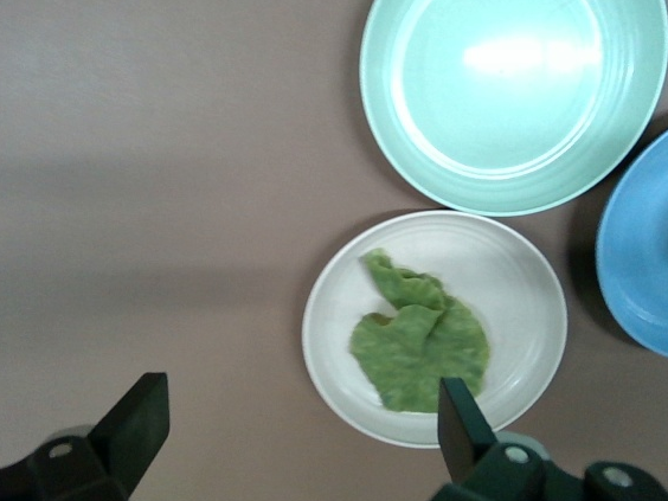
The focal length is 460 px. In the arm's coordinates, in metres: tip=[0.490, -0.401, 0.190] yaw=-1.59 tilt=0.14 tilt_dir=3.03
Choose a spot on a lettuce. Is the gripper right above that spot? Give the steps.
Lettuce: at (417, 344)
Where the gripper would land: (322, 248)
Gap right in the image ≈ 0.071 m
Gap up in the image ≈ -0.072 m
Image right, in the arm's axes = (cos(yaw), sin(yaw)) = (cos(-1.59), sin(-1.59)) = (-0.019, -1.000)
Image up, in the arm's axes = (-sin(yaw), cos(yaw)) = (1.000, -0.019)
Move = gap right × image right + gap up × image up = 0.071 × (-0.019, -1.000) + (-0.072) × (1.000, -0.019) = (-0.073, -0.070) m
Goal = tip + move = (0.490, -0.401) + (-0.073, -0.070) = (0.417, -0.471) m
Length of the move = √((-0.073)² + (-0.070)²) = 0.101 m
Lined up (within 0.02 m)? 0.101 ≥ 0.02, so no
